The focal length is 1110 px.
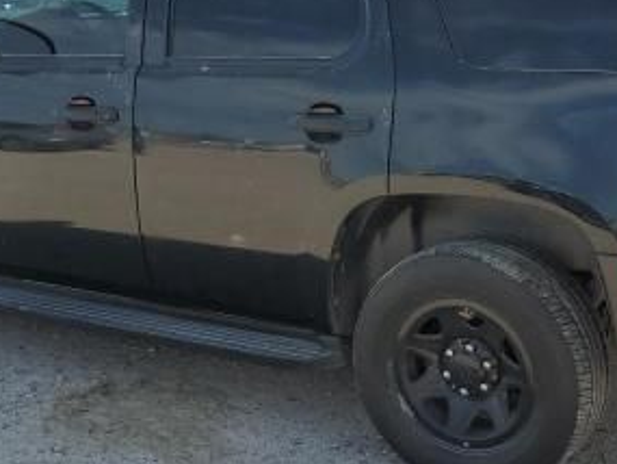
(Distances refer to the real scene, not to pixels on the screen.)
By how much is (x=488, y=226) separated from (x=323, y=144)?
570mm

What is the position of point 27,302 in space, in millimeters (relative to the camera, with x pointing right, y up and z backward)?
(-1091, -273, -4368)

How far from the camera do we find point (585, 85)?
119 inches

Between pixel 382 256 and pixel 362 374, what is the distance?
0.39m

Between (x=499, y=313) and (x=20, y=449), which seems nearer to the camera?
(x=499, y=313)

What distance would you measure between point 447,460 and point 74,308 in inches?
63.2

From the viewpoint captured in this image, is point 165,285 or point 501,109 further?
point 165,285

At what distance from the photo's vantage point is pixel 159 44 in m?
3.85

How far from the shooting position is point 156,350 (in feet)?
15.5

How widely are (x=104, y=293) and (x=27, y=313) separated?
1.21 feet

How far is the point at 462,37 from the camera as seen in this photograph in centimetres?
325

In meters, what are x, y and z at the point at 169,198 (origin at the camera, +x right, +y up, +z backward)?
(-0.47, 0.12, -3.82)

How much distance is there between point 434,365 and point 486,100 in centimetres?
84

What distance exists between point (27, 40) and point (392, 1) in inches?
62.5

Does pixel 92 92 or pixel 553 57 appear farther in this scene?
pixel 92 92

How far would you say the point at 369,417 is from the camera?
12.1 ft

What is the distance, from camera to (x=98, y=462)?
370 centimetres

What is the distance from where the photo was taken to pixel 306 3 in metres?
3.56

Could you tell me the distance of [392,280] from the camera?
11.1 feet

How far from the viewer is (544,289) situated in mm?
3136

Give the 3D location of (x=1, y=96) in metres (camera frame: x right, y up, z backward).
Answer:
(-1.15, 0.51, -4.22)
